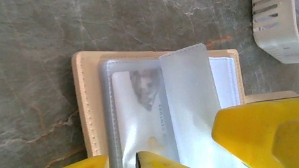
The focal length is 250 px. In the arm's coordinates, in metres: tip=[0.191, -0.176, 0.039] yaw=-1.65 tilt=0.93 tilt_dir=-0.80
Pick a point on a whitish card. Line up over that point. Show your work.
Whitish card: pixel (139, 111)
Going straight down, the gripper lands at: (80, 157)
Error right in the image ≈ 0.026 m
Error up in the image ≈ 0.021 m
Image right, in the arm's axes = (cos(yaw), sin(yaw)) = (cos(-1.65), sin(-1.65)) = (-0.079, -0.997)
Image up, in the arm's axes = (-sin(yaw), cos(yaw)) = (0.997, -0.079)
Move = error right * image right + error up * image up = 0.026 * (-0.079, -0.997) + 0.021 * (0.997, -0.079) = (0.019, -0.028) m
Target = tip + move = (0.191, -0.176) + (0.019, -0.028) = (0.210, -0.204) m
Distance to move = sqrt(0.019^2 + (-0.028)^2) = 0.034 m
Lined up before moving (within 0.02 m)? 0.034 >= 0.02, so no
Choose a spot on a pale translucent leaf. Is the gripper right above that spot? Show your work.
Pale translucent leaf: pixel (189, 98)
Going straight down, the gripper lands at: (80, 157)
Error right in the image ≈ 0.044 m
Error up in the image ≈ 0.028 m
Image right, in the arm's axes = (cos(yaw), sin(yaw)) = (cos(-1.65), sin(-1.65)) = (-0.079, -0.997)
Image up, in the arm's axes = (-sin(yaw), cos(yaw)) = (0.997, -0.079)
Move = error right * image right + error up * image up = 0.044 * (-0.079, -0.997) + 0.028 * (0.997, -0.079) = (0.024, -0.046) m
Target = tip + move = (0.191, -0.176) + (0.024, -0.046) = (0.215, -0.222) m
Distance to move = sqrt(0.024^2 + (-0.046)^2) = 0.052 m
Lined up (within 0.02 m)? 0.052 >= 0.02, so no
